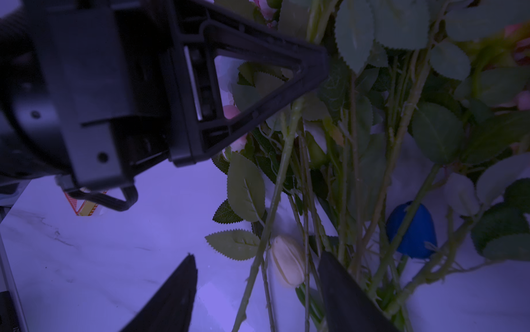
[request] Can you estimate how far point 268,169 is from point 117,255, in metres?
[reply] I get 0.264 m.
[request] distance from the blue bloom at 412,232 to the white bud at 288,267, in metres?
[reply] 0.105 m or so.
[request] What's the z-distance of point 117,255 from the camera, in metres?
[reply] Around 0.282 m.
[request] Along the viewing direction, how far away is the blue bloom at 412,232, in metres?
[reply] It's roughly 0.161 m from the lens.
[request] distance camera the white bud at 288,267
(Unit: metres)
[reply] Around 0.181 m.
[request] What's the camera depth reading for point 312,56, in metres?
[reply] I'd say 0.099 m.
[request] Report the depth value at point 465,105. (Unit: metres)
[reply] The camera is 0.165 m from point 465,105.
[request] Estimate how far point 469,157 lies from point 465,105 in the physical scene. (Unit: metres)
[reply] Straight line: 0.046 m.
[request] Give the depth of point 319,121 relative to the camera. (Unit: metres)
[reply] 0.191 m, roughly.
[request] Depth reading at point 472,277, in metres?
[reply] 0.169 m.
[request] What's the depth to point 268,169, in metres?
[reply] The depth is 0.199 m.
